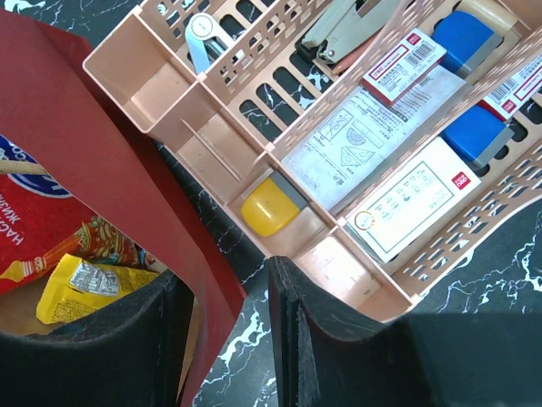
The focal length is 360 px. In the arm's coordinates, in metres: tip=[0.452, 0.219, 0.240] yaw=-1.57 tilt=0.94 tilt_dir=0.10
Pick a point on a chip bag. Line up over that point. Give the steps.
Chip bag: pixel (21, 222)
Going straight down, the gripper lands at: (265, 250)
Gap right in the image ≈ -0.172 m
Gap up in the image ≈ 0.023 m
Image right, in the arm's axes = (cos(yaw), sin(yaw)) = (cos(-1.57), sin(-1.57)) = (0.001, -1.000)
Image up, in the arm's axes = (-sin(yaw), cos(yaw)) = (1.000, 0.001)
Move = gap right × image right + gap up × image up = -0.172 × (0.001, -1.000) + 0.023 × (1.000, 0.001) = (0.023, 0.172) m
Target = tip + move = (0.452, 0.219) + (0.023, 0.172) = (0.475, 0.391) m
Length of the move = √(0.023² + 0.172²) = 0.174 m
Already lined up (within 0.02 m)? 0.174 ≥ 0.02, so no
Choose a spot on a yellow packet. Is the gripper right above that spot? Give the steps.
Yellow packet: pixel (80, 287)
Going straight down, the gripper lands at: (265, 250)
Gap right in the image ≈ -0.146 m
Gap up in the image ≈ -0.028 m
Image right, in the arm's axes = (cos(yaw), sin(yaw)) = (cos(-1.57), sin(-1.57)) = (0.001, -1.000)
Image up, in the arm's axes = (-sin(yaw), cos(yaw)) = (1.000, 0.001)
Move = gap right × image right + gap up × image up = -0.146 × (0.001, -1.000) + (-0.028) × (1.000, 0.001) = (-0.028, 0.146) m
Target = tip + move = (0.452, 0.219) + (-0.028, 0.146) = (0.424, 0.365) m
Length of the move = √((-0.028)² + 0.146²) = 0.149 m
Lined up (within 0.02 m)? 0.149 ≥ 0.02, so no
